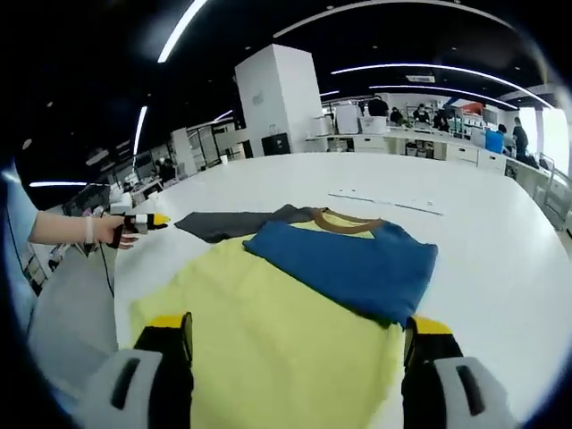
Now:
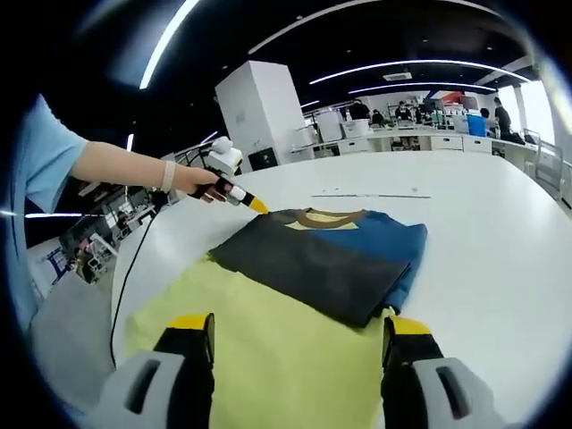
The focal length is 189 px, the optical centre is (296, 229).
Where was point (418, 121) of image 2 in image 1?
[435, 126]
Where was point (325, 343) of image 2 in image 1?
[337, 350]
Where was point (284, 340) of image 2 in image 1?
[298, 344]
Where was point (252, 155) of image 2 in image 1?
[265, 139]
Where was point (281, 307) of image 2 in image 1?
[297, 310]
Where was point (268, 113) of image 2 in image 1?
[286, 99]
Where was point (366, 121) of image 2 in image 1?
[384, 119]
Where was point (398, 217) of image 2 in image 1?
[412, 232]
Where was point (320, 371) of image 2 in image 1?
[330, 375]
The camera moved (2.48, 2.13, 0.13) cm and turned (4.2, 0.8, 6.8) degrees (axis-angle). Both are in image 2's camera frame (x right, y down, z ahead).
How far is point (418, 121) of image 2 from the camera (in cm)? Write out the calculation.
Same point in image 1: (435, 126)
Lens distortion: too large to triangulate
Estimated depth ≈ 394.6 cm
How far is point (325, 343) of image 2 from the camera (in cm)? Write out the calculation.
Same point in image 1: (337, 350)
Lens distortion: too large to triangulate
Estimated depth ≈ 13.7 cm
